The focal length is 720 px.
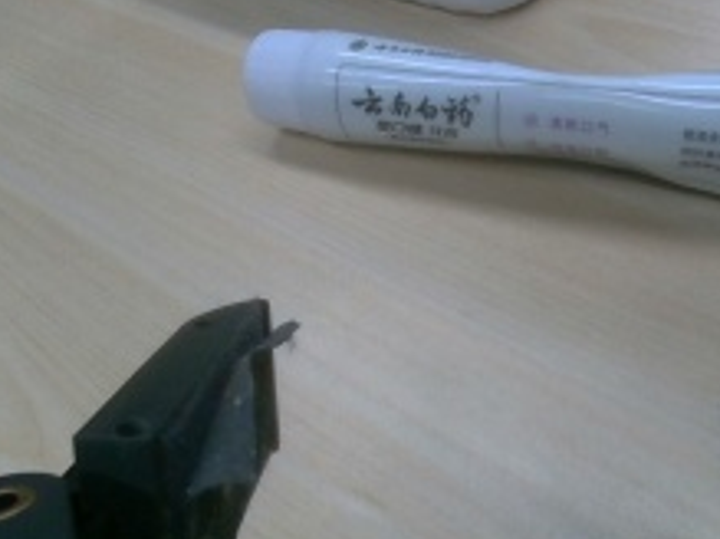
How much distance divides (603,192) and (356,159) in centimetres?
7.0

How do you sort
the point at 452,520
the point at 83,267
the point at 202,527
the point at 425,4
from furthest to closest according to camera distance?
1. the point at 425,4
2. the point at 83,267
3. the point at 452,520
4. the point at 202,527

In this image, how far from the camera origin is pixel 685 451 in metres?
0.14

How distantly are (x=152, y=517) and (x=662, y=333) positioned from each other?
121 mm

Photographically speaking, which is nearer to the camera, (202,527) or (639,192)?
(202,527)

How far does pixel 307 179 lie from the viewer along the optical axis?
0.21 meters

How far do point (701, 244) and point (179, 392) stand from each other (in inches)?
5.32

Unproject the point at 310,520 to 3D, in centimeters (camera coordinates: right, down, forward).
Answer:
(-1.0, 5.1, 14.6)

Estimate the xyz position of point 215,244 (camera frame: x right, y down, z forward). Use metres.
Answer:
(-0.038, -0.006, 0.199)

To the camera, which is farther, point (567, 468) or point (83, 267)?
point (83, 267)

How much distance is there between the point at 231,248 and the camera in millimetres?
196

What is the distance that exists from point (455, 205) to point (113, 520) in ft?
0.44

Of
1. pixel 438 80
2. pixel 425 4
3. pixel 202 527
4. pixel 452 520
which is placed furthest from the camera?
pixel 425 4

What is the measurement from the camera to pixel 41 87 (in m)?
0.26

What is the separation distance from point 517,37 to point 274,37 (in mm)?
77

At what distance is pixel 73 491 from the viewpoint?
69 millimetres

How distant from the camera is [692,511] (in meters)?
0.13

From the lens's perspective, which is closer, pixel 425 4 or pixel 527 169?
pixel 527 169

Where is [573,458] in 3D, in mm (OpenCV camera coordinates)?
(43, 38, 140)

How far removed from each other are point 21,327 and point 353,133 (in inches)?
3.96

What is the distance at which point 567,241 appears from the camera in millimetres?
173

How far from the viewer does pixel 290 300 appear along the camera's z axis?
181 millimetres

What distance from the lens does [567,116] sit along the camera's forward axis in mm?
162
